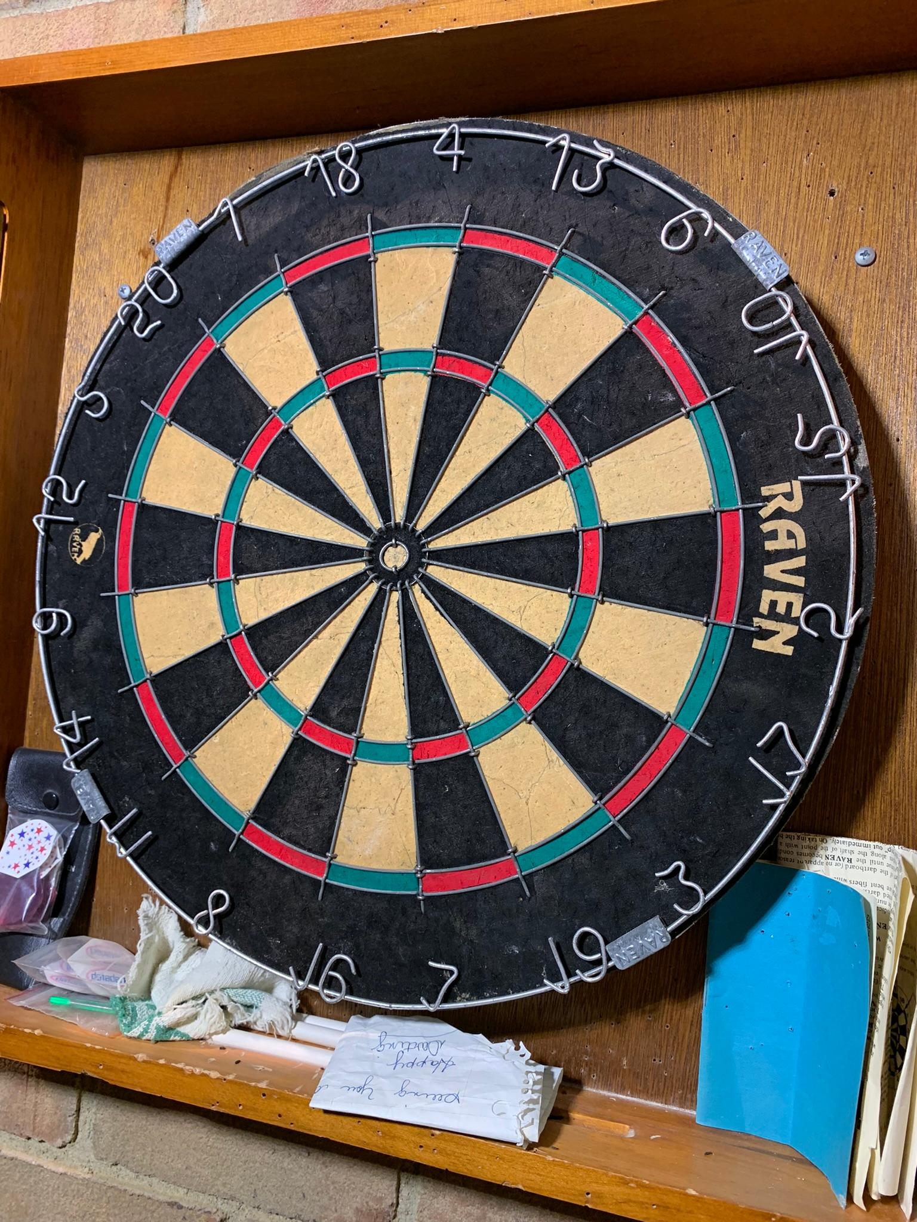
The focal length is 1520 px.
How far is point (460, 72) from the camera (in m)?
0.746
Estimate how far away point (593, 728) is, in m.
0.695
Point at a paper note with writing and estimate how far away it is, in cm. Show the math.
Location: (438, 1079)
Edge pixels: (330, 1060), (553, 1099)
Size in the image = sqrt((553 - 330)^2 + (1099 - 1060)^2) = 226 px
Real size ≈ 10.4 cm
Depth = focal length * real size / size in the image = 1520 * 10.4 / 226 = 69.9 cm
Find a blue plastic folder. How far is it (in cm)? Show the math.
Location: (787, 1014)
Edge pixels: (780, 866), (842, 1203)
Size in the image = sqrt((842 - 780)^2 + (1203 - 866)^2) = 343 px
Real size ≈ 15.3 cm
Depth = focal length * real size / size in the image = 1520 * 15.3 / 343 = 67.8 cm
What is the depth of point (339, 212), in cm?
75.0
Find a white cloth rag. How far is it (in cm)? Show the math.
Location: (203, 981)
Edge pixels: (137, 947), (292, 1028)
Size in the image = sqrt((292 - 137)^2 + (1028 - 947)^2) = 175 px
Real size ≈ 8.9 cm
Depth = focal length * real size / size in the image = 1520 * 8.9 / 175 = 77.3 cm
